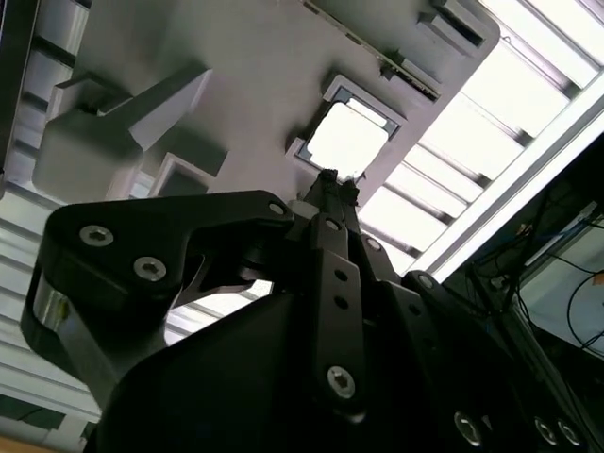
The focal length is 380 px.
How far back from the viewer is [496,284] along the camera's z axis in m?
1.34

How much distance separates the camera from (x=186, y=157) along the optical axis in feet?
0.77

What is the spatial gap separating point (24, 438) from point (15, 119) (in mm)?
816

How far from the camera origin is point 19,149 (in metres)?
0.28

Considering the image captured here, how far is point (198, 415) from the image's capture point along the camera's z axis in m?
0.06

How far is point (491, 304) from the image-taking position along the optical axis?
108.0 cm

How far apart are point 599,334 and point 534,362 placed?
0.60 m

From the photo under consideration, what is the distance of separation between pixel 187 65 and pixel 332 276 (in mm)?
200

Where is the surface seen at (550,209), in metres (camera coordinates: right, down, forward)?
(0.803, -0.050, 1.189)

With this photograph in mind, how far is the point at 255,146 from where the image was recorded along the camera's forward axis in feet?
0.87

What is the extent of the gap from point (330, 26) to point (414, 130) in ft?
0.29

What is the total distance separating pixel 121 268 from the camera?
0.07 meters

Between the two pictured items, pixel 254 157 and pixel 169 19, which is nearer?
pixel 169 19

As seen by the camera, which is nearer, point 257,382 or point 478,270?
point 257,382

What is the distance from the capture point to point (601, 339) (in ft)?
4.54

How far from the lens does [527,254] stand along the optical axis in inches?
42.99

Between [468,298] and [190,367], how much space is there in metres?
1.34

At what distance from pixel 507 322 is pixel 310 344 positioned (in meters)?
1.18

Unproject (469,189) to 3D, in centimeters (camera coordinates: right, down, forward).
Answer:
(13.0, -2.7, 28.8)

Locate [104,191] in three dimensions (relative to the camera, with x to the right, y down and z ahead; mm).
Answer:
(-67, -12, 128)

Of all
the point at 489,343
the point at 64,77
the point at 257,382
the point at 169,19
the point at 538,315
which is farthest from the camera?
the point at 538,315

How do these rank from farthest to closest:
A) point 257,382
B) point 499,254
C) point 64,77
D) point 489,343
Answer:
point 499,254 > point 64,77 > point 489,343 > point 257,382

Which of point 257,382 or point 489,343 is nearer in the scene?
point 257,382
